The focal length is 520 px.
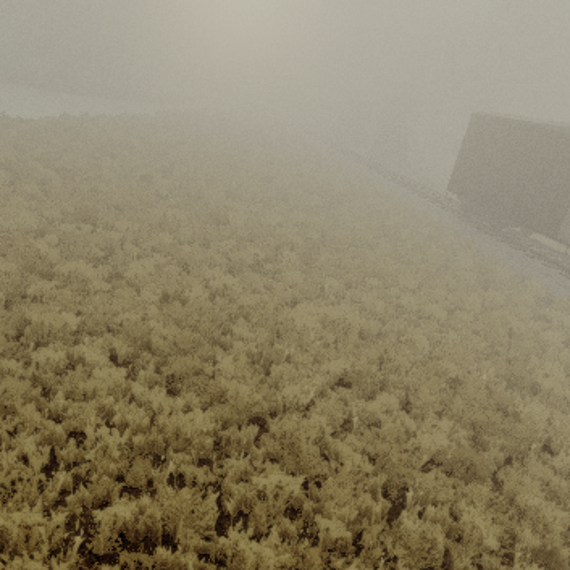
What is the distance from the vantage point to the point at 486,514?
6.47 meters

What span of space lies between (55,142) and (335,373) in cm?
1958

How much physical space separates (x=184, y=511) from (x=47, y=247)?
24.8 ft

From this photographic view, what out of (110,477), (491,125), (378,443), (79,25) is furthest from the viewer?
(79,25)

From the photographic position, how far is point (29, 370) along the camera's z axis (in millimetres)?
7311

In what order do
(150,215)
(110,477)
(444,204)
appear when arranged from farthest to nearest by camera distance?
(444,204) > (150,215) > (110,477)

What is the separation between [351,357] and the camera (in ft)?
31.3

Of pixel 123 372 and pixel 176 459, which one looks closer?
pixel 176 459

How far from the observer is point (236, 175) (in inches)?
1018

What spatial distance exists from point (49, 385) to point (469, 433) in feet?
21.7

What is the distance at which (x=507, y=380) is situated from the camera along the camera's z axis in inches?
432

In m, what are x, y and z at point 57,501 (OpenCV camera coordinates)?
(-2.62, 2.47, 5.77)

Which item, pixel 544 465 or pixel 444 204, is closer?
pixel 544 465

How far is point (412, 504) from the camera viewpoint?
6.84 metres

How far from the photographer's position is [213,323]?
9.47 metres

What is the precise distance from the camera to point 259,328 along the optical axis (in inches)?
407

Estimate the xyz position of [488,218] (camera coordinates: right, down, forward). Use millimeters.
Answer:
(8785, -2903, 23221)

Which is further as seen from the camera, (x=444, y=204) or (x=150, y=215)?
(x=444, y=204)

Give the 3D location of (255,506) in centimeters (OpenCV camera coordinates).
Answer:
(-35, 255, 597)
